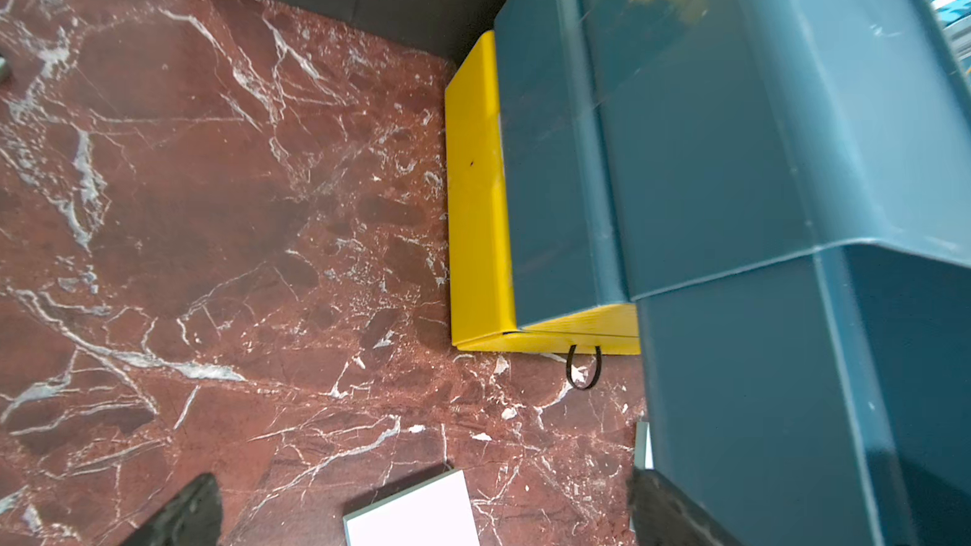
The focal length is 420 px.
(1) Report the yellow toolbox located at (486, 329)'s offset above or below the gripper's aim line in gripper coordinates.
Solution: 0.063 m down
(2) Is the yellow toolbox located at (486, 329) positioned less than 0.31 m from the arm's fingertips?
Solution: yes
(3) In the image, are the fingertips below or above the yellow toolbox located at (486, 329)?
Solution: below
